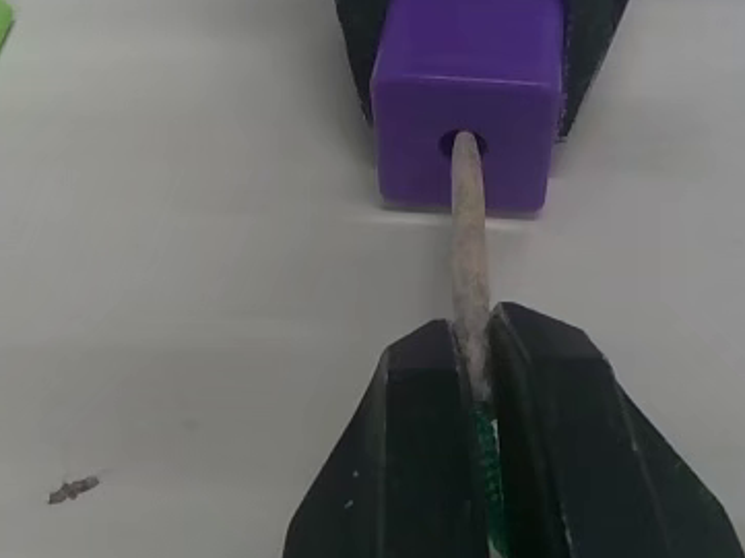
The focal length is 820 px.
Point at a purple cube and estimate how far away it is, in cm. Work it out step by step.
Location: (465, 83)
Opposite edges: (372, 86), (561, 96)
Apparent span = sqrt((561 - 372)^2 + (96 - 86)^2) = 189 px
True span ≈ 2.8 cm
Depth = focal length * true span / apparent span = 820 * 2.8 / 189 = 12.1 cm
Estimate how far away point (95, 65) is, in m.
0.169
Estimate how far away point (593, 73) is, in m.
0.131
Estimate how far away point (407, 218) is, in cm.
13.8
